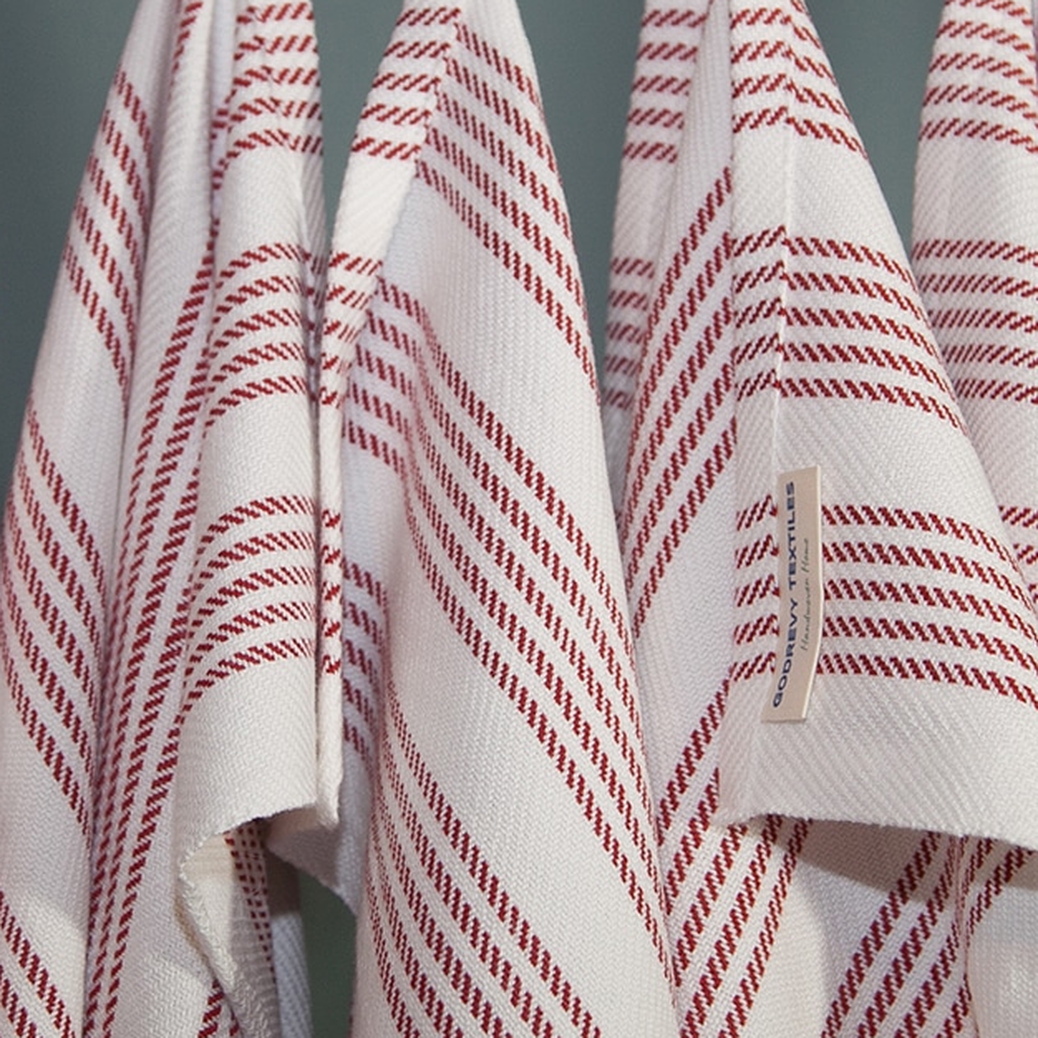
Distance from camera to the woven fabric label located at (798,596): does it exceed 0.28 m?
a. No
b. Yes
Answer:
b
